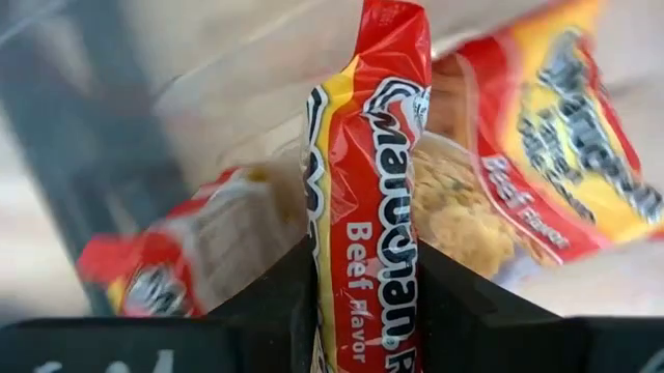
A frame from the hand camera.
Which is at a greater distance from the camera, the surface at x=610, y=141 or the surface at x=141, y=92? surface at x=141, y=92
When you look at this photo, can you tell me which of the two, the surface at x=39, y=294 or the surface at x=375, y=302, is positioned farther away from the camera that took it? surface at x=39, y=294
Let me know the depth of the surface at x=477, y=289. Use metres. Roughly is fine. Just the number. 0.07
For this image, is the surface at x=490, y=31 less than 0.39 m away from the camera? yes
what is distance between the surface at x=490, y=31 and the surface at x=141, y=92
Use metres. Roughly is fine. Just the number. 0.18
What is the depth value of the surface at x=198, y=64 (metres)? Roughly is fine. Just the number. 0.17
